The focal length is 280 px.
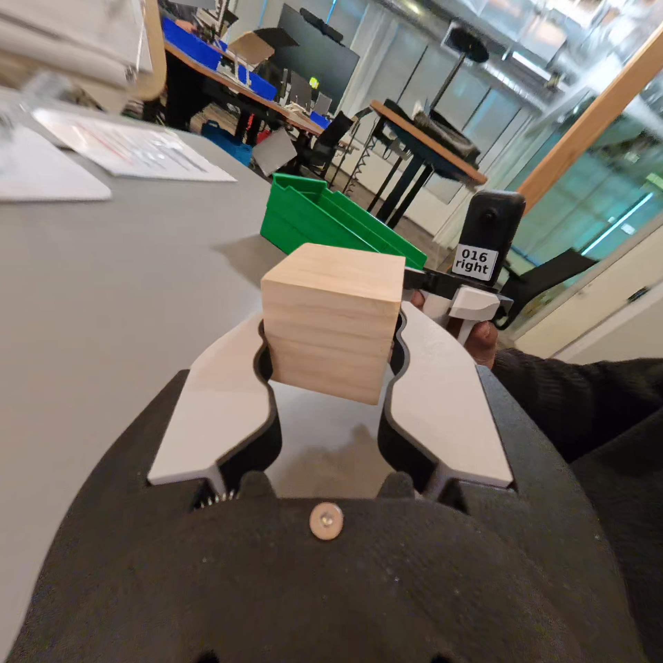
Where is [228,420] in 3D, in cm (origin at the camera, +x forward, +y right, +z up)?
(7.3, -2.7, -2.3)

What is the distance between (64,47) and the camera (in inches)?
9.00

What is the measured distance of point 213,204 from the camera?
0.49 metres

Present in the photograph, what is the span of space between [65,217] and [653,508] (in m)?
0.60

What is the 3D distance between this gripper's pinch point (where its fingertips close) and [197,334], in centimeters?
18.2

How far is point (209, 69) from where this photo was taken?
5.934 ft

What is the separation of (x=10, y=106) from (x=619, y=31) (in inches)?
176.77

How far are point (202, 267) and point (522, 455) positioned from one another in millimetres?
370

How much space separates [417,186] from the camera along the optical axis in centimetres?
251.4

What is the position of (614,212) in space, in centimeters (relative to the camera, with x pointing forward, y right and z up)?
(468.7, 477.4, 199.8)

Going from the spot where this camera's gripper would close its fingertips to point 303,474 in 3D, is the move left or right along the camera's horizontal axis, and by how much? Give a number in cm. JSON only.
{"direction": "left", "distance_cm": 2.2}

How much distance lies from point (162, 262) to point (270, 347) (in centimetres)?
27.5

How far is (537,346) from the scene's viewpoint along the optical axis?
3180 mm

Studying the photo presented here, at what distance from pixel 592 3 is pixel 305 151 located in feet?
10.88

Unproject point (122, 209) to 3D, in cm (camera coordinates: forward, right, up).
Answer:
(35.3, -26.5, 15.5)

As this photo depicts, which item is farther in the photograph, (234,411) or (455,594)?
(234,411)

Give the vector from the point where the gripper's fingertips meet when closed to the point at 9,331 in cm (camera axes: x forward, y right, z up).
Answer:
(4.7, -22.0, -1.0)

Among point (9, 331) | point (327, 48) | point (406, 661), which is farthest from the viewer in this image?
point (327, 48)

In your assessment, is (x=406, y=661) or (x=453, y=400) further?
(x=453, y=400)

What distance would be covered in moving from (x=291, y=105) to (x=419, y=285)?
4117 mm

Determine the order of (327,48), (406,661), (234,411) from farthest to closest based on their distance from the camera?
1. (327,48)
2. (234,411)
3. (406,661)

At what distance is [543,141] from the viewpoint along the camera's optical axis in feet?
15.42

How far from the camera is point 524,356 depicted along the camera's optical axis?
1.311ft

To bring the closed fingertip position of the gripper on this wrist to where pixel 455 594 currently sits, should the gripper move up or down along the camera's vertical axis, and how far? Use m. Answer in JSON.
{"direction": "down", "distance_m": 0.049}

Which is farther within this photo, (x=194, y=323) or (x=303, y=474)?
(x=194, y=323)

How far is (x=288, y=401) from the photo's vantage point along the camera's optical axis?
267mm

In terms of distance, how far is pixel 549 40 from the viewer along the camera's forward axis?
3540 mm
